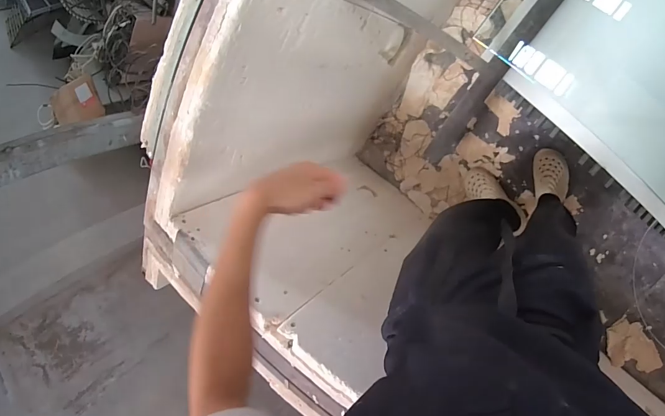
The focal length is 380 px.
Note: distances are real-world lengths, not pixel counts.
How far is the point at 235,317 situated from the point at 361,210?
873 millimetres

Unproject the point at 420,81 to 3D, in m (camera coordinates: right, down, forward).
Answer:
(0.303, -0.474, 1.341)

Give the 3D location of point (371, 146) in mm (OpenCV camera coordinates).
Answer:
(151, -244, 1506)

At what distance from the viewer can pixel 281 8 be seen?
0.688m

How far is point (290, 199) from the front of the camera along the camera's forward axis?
1.490ft

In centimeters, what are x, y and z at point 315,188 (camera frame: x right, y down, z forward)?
(-2.3, -2.4, 48.8)

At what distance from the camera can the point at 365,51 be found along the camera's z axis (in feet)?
3.389

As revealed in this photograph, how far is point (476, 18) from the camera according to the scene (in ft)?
3.863

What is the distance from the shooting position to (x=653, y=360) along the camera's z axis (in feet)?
3.397

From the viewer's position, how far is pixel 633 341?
1.073 m

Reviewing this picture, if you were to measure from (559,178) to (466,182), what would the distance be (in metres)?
0.341

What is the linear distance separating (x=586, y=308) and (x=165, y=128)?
841mm

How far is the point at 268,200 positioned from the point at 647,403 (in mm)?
1580

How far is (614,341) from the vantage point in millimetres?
1119

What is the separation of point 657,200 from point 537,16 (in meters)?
0.618

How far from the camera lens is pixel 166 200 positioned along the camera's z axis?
823mm

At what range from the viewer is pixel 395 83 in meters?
1.345
